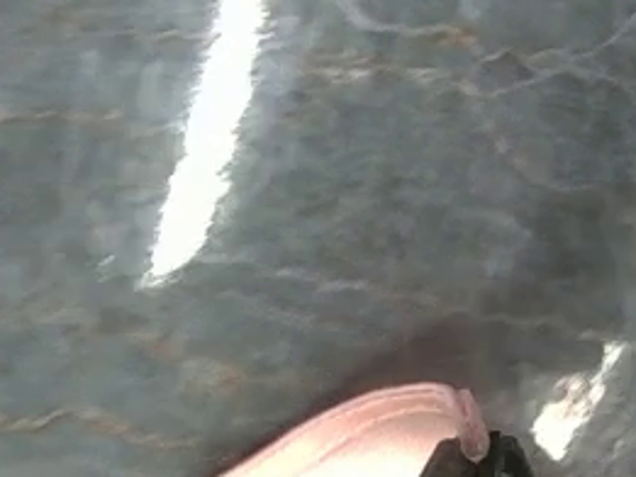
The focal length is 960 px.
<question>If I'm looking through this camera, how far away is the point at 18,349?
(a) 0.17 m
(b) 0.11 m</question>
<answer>(a) 0.17 m</answer>
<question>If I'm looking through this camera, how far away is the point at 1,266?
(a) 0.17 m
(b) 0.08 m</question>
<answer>(a) 0.17 m</answer>
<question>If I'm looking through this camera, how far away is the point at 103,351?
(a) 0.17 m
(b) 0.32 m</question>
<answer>(a) 0.17 m</answer>
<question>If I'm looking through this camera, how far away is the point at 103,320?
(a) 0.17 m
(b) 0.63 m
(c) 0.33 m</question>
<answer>(a) 0.17 m</answer>
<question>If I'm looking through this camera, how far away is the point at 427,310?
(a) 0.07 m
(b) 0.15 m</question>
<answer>(b) 0.15 m</answer>
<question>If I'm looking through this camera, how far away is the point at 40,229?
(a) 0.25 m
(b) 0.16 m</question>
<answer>(b) 0.16 m</answer>
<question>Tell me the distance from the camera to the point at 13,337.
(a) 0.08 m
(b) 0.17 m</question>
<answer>(b) 0.17 m</answer>
